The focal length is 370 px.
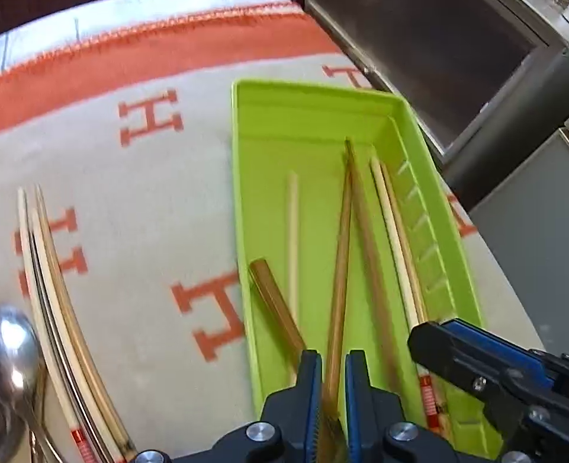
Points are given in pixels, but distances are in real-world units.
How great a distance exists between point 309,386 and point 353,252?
0.132 meters

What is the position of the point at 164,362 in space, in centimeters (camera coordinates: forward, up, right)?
(17.0, -6.5, -6.3)

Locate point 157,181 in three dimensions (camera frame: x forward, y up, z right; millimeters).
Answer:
(219, 32, -81)

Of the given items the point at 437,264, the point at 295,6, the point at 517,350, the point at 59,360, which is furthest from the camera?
the point at 295,6

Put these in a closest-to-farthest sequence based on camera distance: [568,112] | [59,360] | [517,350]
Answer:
[517,350] → [59,360] → [568,112]

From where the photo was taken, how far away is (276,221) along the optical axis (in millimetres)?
217

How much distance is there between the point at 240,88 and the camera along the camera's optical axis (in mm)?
210

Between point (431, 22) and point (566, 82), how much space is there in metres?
0.259

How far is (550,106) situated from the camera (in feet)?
1.415

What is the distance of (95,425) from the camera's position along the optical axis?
14.4 centimetres

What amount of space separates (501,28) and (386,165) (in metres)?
0.403

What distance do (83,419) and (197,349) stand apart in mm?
74

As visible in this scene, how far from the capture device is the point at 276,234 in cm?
21.3

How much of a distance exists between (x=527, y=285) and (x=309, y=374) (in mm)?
590

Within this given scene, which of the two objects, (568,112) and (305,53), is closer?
(305,53)

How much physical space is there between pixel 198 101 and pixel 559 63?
46.9cm

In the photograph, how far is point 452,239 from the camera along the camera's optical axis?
0.183 metres

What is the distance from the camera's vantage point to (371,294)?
206 millimetres

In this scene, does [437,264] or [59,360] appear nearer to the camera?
[59,360]

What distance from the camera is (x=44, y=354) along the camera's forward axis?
0.155 meters

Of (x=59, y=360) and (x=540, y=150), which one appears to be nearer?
(x=59, y=360)

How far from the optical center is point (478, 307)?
0.532 feet

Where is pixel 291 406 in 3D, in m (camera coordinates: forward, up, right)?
(0.087, -0.045, 0.001)
